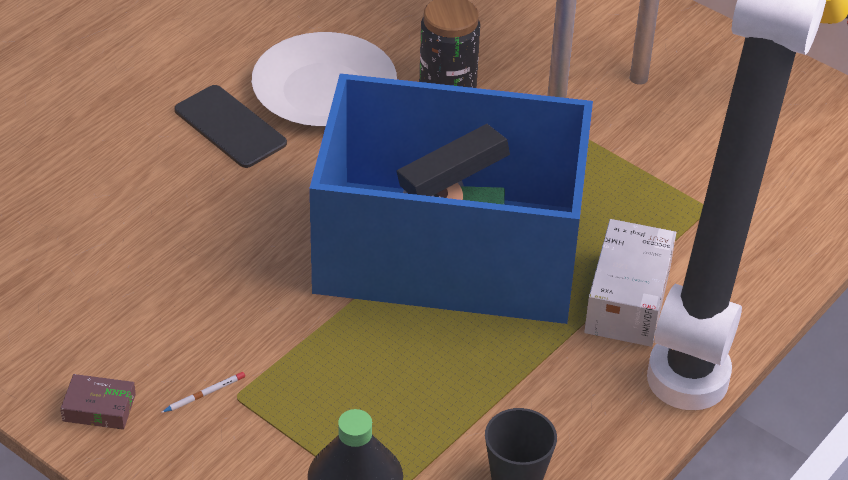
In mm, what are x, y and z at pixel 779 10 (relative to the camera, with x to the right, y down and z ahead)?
(348, -225, 1835)

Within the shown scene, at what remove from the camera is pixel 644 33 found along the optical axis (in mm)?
2420

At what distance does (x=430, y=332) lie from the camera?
7.071 ft

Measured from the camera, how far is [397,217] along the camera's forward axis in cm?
208.6

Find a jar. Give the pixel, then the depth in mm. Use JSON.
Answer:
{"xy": [450, 43], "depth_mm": 2357}

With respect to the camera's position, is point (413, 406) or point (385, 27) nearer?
point (413, 406)

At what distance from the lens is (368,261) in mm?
2142

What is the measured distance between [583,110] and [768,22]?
0.385 metres

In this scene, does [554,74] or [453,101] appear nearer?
[453,101]

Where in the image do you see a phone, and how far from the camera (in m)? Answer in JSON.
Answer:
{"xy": [230, 126], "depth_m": 2.389}

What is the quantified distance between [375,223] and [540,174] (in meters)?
0.268

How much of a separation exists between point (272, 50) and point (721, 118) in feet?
1.954

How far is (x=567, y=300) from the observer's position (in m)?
2.143

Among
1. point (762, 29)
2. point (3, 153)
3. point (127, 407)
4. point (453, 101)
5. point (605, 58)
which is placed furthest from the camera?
point (605, 58)

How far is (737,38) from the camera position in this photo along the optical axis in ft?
8.380

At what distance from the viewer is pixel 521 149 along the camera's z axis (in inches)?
88.43

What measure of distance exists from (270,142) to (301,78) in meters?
0.135

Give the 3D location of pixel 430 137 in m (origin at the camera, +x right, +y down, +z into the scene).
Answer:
(0.008, -0.123, 2.253)

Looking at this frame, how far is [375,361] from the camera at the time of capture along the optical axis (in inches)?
83.54
